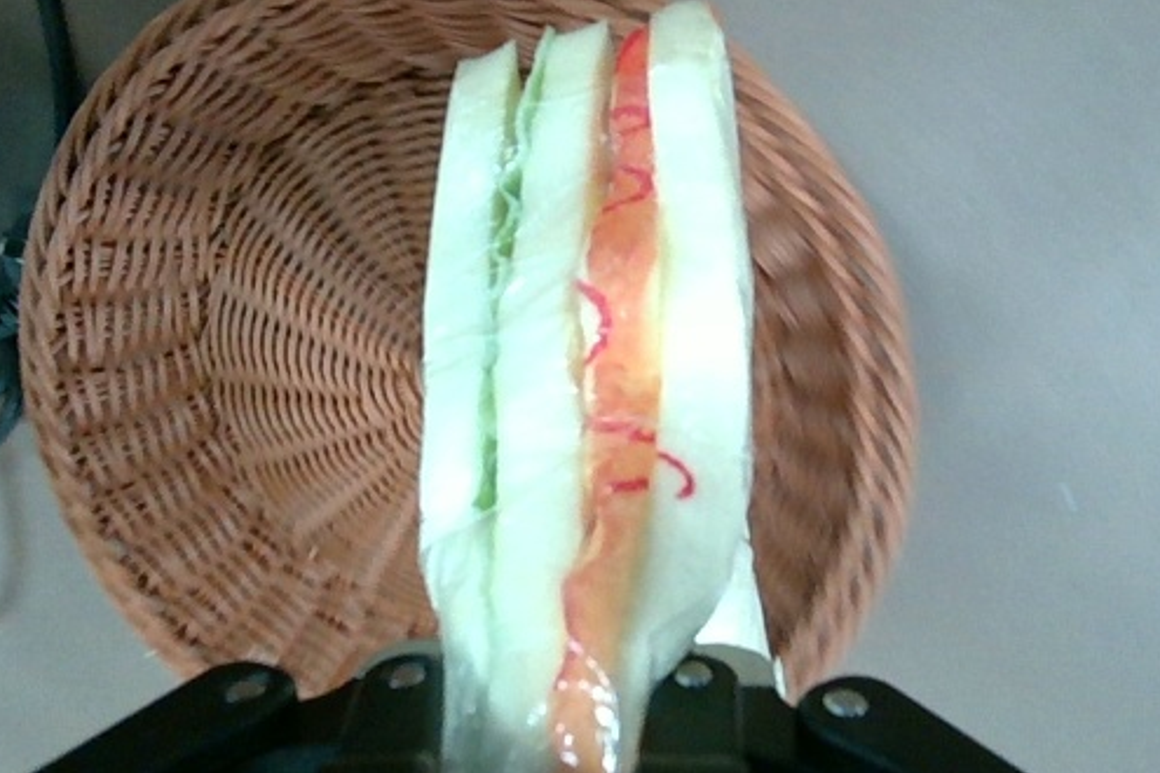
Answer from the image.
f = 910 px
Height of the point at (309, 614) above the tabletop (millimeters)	24
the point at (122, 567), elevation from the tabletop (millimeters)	54
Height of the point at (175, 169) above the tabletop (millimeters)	33
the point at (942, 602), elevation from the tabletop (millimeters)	0
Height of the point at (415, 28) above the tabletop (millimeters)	32
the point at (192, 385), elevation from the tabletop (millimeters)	15
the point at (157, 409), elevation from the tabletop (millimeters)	28
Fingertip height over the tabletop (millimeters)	168
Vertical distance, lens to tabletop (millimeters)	311
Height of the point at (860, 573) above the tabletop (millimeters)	57
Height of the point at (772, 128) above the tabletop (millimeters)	56
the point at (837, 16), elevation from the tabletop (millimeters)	0
